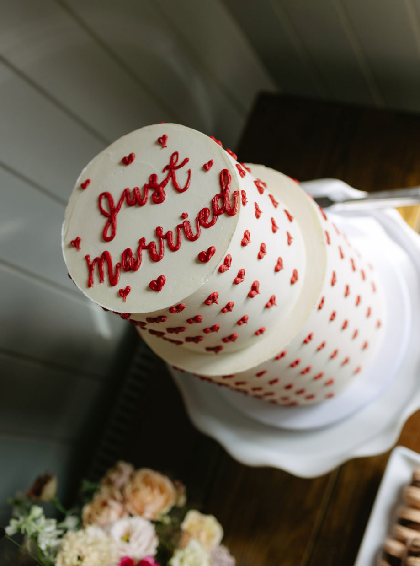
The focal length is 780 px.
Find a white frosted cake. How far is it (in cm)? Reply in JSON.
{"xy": [222, 266], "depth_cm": 65.7}
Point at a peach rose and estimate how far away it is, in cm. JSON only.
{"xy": [149, 494], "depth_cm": 85.4}
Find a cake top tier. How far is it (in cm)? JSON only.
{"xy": [150, 219], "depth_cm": 66.7}
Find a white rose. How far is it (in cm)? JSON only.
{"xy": [134, 537], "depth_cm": 80.3}
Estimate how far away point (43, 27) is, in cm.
91.1
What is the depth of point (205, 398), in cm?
93.1
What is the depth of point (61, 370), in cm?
107.1
